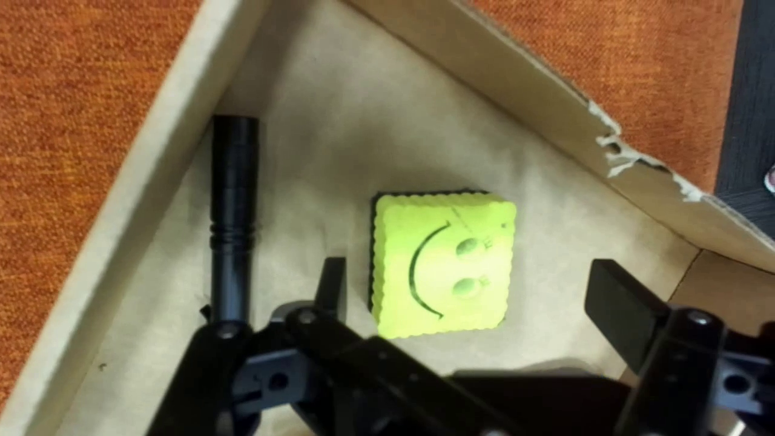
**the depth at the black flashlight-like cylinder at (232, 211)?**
Estimated at 15.4 centimetres.

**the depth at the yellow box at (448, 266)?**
Estimated at 16.2 centimetres.

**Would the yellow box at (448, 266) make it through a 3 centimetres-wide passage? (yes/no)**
no

